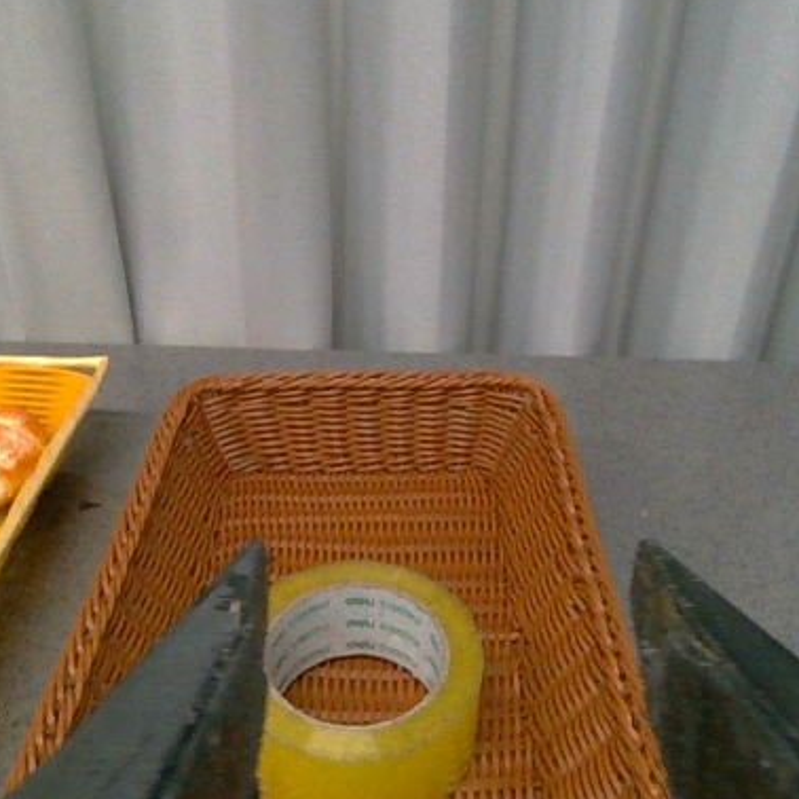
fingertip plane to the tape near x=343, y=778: 12.9 centimeters
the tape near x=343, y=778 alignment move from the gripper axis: 1.7 centimeters left and 23.3 centimeters down
